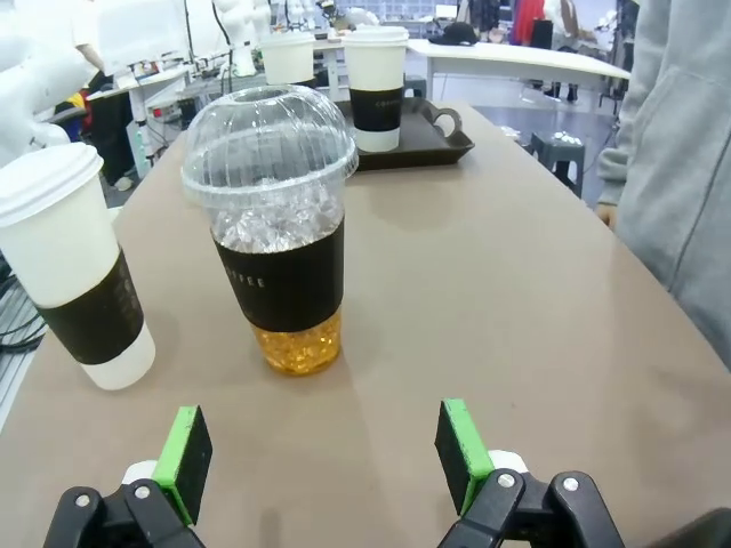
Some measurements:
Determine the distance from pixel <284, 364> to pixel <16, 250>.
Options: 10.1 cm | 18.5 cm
18.5 cm
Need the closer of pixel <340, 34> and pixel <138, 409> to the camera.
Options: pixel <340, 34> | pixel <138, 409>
pixel <138, 409>
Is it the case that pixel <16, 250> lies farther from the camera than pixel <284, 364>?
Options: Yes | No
No
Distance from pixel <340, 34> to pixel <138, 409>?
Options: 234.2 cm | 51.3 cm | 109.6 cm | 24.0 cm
234.2 cm
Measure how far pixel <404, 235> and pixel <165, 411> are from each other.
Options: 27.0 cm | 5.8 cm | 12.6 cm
27.0 cm
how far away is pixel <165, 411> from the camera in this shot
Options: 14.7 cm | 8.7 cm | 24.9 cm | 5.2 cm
24.9 cm
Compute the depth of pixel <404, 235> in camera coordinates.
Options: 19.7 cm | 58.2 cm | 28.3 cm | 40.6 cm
40.6 cm
